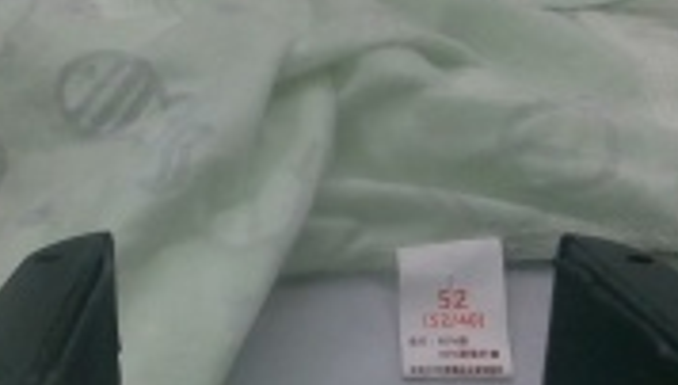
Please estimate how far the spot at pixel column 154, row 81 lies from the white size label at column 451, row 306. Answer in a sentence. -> From the spot at pixel column 154, row 81 to the white size label at column 451, row 306 it is 7.7 cm.
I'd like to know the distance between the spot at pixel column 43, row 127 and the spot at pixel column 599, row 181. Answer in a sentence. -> In the real scene, the spot at pixel column 43, row 127 and the spot at pixel column 599, row 181 are separated by 11.8 cm, point to point.
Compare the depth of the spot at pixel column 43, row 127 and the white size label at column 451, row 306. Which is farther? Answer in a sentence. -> Looking at the spot at pixel column 43, row 127 and the white size label at column 451, row 306, the one further back is the spot at pixel column 43, row 127.
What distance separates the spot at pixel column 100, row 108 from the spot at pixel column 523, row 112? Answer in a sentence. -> In the real scene, the spot at pixel column 100, row 108 and the spot at pixel column 523, row 112 are separated by 8.9 cm, point to point.
